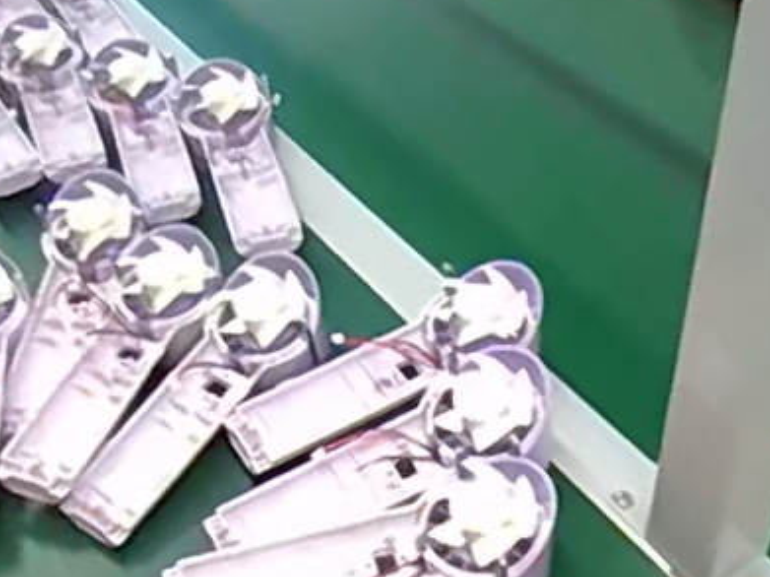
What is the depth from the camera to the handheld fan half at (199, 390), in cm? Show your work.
Edge pixels: (309, 266), (101, 543)
Real span across the view ≈ 18.1 cm
Span in the image = √((309 - 101)² + (543 - 266)²) = 346 px
Focal length ≈ 1140 px
Depth = focal length × real span / span in the image = 1140 × 18.1 / 346 = 59.6 cm
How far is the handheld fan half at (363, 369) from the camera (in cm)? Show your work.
Edge pixels: (230, 440), (542, 286)
Real span across the view ≈ 18.2 cm
Span in the image = √((542 - 230)² + (440 - 286)²) = 348 px
Depth = focal length × real span / span in the image = 1140 × 18.2 / 348 = 59.6 cm
